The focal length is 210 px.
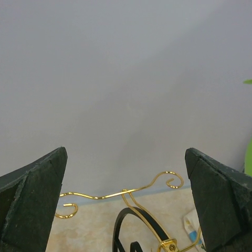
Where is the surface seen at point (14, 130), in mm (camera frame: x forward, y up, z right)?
(454, -9, -249)

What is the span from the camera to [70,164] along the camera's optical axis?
0.559 meters

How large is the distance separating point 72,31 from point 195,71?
30.7 cm

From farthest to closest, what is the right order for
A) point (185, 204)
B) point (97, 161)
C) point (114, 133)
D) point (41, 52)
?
point (185, 204) → point (97, 161) → point (114, 133) → point (41, 52)

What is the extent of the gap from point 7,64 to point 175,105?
0.400 meters

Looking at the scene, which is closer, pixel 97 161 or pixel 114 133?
pixel 114 133

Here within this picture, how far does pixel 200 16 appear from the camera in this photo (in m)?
0.438

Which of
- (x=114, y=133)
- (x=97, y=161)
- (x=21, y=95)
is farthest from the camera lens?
(x=97, y=161)

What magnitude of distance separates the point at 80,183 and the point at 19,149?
208 mm

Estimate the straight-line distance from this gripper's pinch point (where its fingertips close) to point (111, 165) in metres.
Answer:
0.471

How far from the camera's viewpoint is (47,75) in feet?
1.353

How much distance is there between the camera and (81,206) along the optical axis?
0.609 m

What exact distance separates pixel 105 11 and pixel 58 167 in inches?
13.62

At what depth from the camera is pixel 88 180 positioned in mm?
614

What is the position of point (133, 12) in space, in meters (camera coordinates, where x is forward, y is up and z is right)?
(0.396, 0.221, 0.015)

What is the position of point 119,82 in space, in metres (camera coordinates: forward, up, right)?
(0.469, 0.100, -0.015)

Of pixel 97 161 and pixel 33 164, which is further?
pixel 97 161

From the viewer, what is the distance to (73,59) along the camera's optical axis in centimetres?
41.0

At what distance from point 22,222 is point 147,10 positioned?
1.388ft

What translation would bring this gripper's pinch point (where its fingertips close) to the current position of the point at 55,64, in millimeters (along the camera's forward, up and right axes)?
(257, 141, -141)

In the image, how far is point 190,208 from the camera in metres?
0.664

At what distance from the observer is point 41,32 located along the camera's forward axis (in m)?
0.367

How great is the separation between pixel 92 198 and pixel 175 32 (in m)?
0.498

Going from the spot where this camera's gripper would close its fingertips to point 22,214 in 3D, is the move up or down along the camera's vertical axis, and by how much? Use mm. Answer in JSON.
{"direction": "down", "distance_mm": 19}

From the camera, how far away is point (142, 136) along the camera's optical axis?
1.910 feet

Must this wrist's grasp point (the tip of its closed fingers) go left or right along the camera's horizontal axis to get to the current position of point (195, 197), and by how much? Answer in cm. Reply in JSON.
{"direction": "right", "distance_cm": 4.4}

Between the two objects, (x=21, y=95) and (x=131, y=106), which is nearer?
(x=21, y=95)
